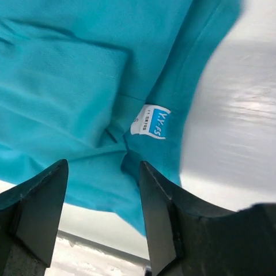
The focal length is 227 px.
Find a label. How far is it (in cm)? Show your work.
Position in the image: (151, 122)
Endpoints: (135, 118), (165, 123)
Apparent size = sqrt((165 - 135)^2 + (123 - 118)^2) = 30 px
Real size: about 2.2 cm
Distance = focal length * real size / apparent size = 227 * 2.2 / 30 = 16.6 cm
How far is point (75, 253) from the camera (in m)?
0.341
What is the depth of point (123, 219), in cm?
24.0
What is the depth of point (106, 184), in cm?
19.7
